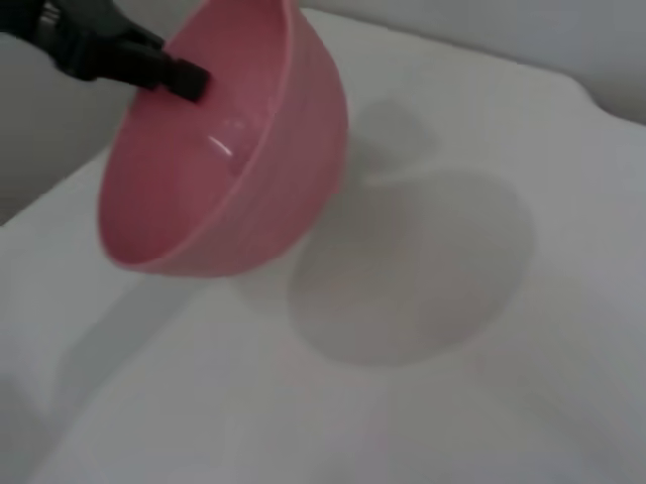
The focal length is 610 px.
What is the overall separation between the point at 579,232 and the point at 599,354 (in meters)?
0.08

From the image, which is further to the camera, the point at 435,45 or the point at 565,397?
the point at 435,45

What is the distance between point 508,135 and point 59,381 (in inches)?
13.70

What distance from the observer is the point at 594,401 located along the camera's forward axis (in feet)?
0.90

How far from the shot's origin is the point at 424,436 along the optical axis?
0.29 m

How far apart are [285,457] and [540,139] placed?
253 mm

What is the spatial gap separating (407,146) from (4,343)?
0.34m

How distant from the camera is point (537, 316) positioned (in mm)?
312

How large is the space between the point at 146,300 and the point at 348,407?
7.67 inches

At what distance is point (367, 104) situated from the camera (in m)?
0.51

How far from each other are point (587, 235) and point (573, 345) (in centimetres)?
7.0

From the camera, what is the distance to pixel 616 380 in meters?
0.28

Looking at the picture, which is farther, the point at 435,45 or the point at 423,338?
the point at 435,45

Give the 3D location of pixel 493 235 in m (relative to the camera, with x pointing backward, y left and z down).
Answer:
(-0.360, -0.096, -0.005)

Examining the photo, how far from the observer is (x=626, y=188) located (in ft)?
1.14

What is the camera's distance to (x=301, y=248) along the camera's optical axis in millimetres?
417

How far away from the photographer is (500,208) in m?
0.37

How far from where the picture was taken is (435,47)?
52.1cm

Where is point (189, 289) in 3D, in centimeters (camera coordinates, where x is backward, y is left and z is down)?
(-43.5, 10.0, 3.3)

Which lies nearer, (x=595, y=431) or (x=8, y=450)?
(x=595, y=431)

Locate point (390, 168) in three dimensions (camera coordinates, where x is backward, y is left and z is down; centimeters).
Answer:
(-43.8, -4.3, -5.4)
